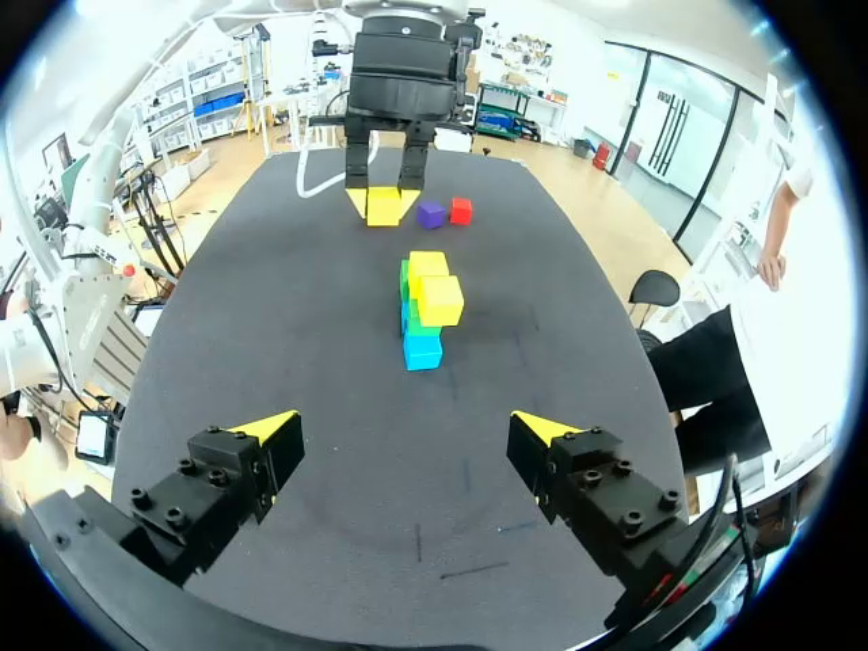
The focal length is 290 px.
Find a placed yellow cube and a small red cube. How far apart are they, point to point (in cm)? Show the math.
Placed yellow cube: at (384, 200), depth ≈ 25.6 cm
Small red cube: at (463, 206), depth ≈ 41.5 cm
Offset across the image ≈ 11.8 cm
Depth offset = 41.5 - 25.6 = 15.9 cm
Distance = √(offset across the image² + depth offset²) = √(11.8² + 15.9²) = 19.8 cm
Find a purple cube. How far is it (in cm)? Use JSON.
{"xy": [431, 213], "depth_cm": 40.1}
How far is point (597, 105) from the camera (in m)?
2.92
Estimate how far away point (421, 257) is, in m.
0.24
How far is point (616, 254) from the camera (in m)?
1.79
